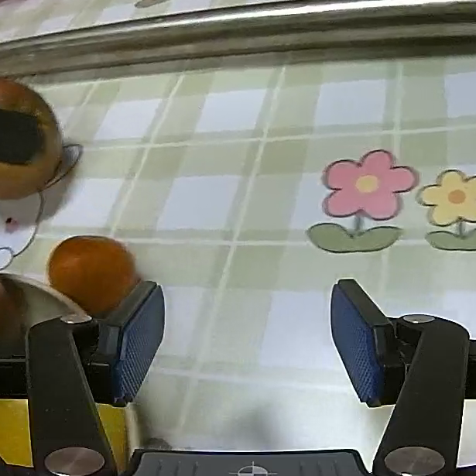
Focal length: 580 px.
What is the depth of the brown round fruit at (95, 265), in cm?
23.8
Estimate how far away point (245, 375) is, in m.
0.204
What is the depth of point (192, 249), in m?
0.255
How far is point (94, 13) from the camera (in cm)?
45.8
